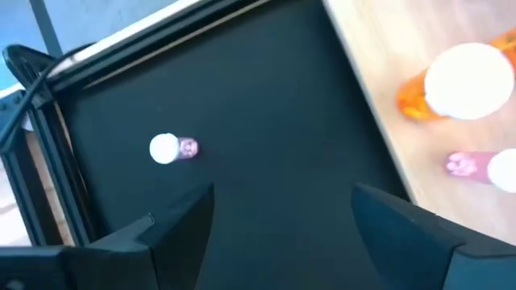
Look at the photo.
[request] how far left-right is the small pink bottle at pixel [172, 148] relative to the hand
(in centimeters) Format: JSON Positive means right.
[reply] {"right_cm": -9.0}
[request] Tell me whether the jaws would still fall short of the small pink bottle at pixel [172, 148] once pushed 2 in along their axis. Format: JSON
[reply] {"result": true}
